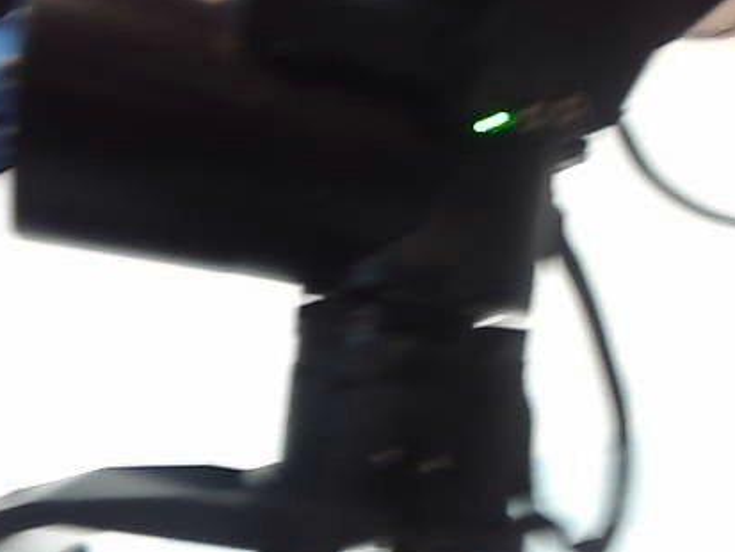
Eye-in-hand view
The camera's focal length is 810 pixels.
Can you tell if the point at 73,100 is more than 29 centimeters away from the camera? Nope.
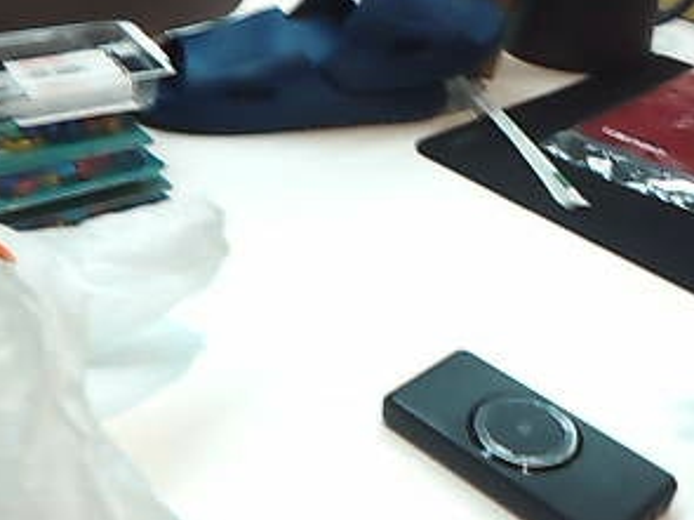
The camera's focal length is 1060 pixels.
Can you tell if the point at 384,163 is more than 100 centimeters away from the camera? Nope.
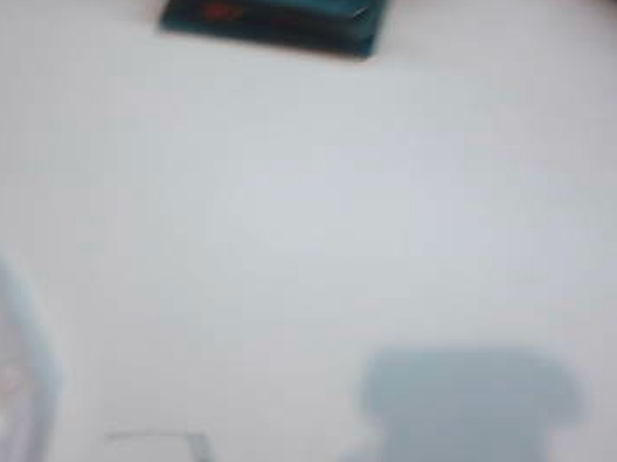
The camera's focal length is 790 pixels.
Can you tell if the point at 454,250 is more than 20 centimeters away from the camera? Yep.
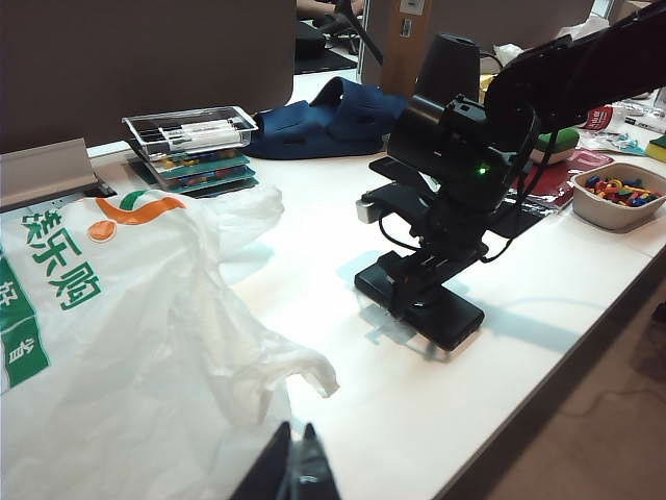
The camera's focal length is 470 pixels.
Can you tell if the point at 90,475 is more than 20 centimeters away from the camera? Yep.
